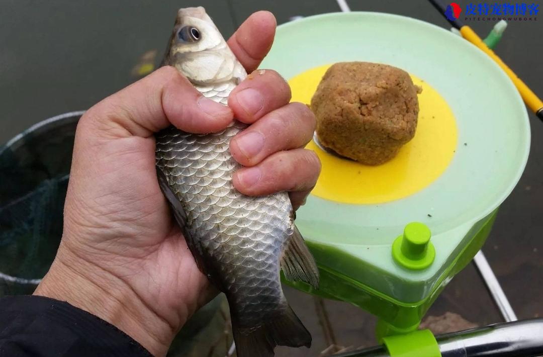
Operator: narrower than 1 inch, the brown dough bait?
A) No
B) Yes
Robot: A
Operator: Quick one: depth of the brown dough bait?
A) 8 inches
B) 14 inches
C) 5 inches
Robot: B
